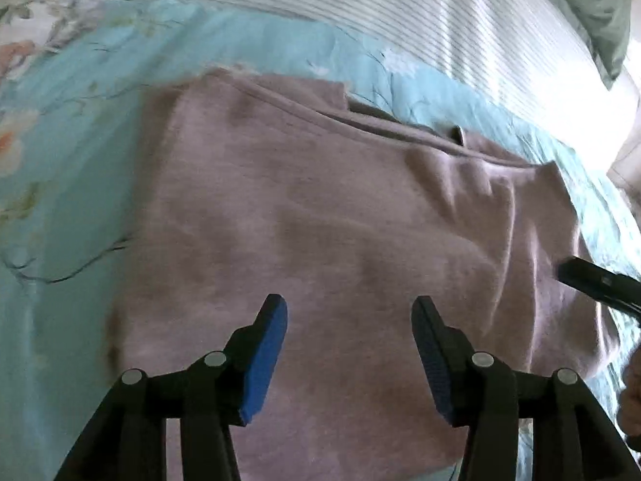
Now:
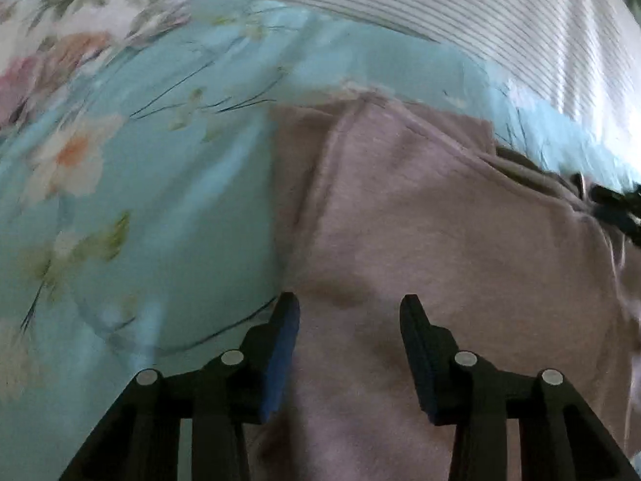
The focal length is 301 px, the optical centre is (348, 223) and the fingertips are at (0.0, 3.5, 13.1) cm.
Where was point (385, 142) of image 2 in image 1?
[224, 106]
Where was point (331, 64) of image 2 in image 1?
[204, 49]
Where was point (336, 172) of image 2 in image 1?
[180, 133]
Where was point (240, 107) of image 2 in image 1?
[123, 94]
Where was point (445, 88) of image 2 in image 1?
[309, 59]
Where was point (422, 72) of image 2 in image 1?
[289, 47]
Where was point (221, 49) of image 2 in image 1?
[117, 46]
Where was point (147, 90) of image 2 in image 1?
[57, 88]
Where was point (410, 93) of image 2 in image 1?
[271, 66]
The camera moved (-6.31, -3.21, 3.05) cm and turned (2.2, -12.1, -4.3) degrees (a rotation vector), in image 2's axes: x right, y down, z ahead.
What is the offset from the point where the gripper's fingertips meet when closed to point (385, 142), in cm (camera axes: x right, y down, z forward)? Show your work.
Match in image 1: (224, 106)
Lens distortion: too large to triangulate
Estimated depth: about 18.9 cm
Right of the camera = (x - centre x) * depth / focal length = (385 - 348) * 18.9 / 301 = 2.3 cm
Down from the camera = (y - centre y) * depth / focal length = (142 - 223) * 18.9 / 301 = -5.1 cm
Offset = (right, down, depth) - fingertips = (2.3, -5.1, 18.9) - (0.0, 3.5, 13.1) = (2.3, -8.6, 5.8) cm
Between the fingers? no
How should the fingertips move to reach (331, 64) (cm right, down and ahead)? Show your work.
Match in image 1: (204, 49)
Lens distortion: too large to triangulate
Estimated depth: about 23.8 cm
Right of the camera: about -1.5 cm
Down from the camera: about -13.9 cm
Offset = (right, down, depth) - fingertips = (-1.5, -13.9, 23.8) - (0.0, 3.5, 13.1) = (-1.5, -17.4, 10.7) cm
Between the fingers? no
